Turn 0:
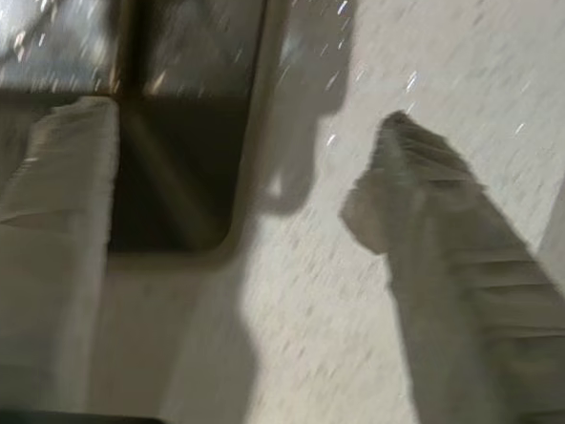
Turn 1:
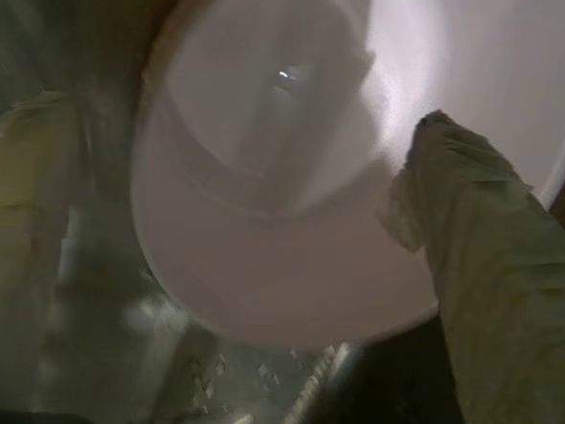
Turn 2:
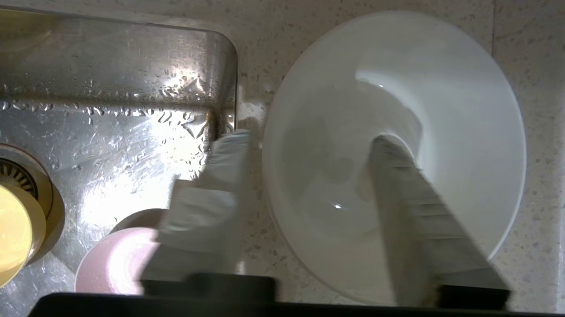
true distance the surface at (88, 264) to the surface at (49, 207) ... 0.076 meters
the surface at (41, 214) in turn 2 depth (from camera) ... 0.299 meters
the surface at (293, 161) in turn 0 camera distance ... 0.266 meters
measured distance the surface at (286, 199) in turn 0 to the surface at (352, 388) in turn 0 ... 0.110 meters
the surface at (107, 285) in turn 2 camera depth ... 0.320 meters
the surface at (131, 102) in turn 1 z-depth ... 0.166 meters
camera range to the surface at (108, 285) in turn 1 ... 0.193 meters
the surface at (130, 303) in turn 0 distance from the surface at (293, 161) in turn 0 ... 0.093 meters
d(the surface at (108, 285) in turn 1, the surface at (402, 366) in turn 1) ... 0.121 meters
